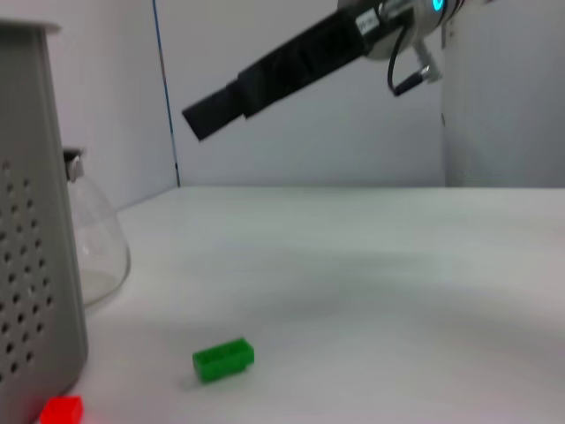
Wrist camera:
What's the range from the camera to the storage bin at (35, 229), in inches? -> 10.3 inches
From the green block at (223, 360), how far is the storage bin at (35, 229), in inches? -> 4.7 inches
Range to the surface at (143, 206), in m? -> 0.727 metres
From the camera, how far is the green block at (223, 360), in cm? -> 29.5 centimetres
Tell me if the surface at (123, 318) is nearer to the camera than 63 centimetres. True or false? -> true
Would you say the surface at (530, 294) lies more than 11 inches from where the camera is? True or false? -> true
